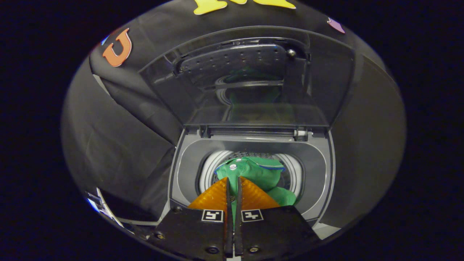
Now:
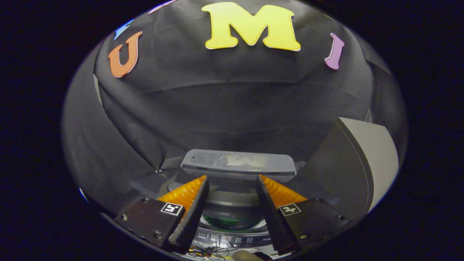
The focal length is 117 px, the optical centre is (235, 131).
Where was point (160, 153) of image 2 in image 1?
[178, 127]
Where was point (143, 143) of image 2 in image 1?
[158, 120]
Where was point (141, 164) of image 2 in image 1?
[160, 141]
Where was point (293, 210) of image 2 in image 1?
on the gripper
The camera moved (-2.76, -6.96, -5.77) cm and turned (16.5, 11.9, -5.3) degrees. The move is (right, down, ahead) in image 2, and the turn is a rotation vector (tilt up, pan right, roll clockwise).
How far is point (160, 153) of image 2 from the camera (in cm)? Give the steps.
Match in image 1: (178, 127)
Lens distortion: too large to triangulate
Depth ~ 85.5 cm
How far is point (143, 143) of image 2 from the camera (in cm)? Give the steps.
Match in image 1: (158, 120)
Lens distortion: too large to triangulate
Depth ~ 70.8 cm
